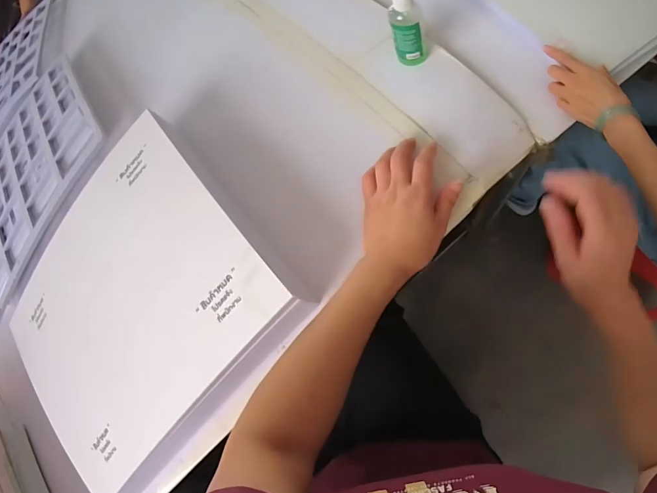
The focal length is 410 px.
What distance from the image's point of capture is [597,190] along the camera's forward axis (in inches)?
10.41

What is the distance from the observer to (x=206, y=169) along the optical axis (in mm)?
526

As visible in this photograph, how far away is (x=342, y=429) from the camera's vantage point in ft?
1.634

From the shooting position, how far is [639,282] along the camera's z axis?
81.1cm

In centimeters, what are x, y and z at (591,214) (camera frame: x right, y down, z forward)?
(20.0, -3.2, 26.5)

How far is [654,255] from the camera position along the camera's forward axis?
0.549m

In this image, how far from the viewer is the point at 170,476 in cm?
47.8

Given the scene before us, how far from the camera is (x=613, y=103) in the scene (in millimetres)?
346

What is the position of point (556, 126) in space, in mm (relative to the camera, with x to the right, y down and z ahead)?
(274, -162, 434)

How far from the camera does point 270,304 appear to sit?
0.387 m

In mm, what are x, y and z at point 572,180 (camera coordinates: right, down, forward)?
(187, -58, 273)

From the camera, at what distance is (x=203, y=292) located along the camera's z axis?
1.354 ft
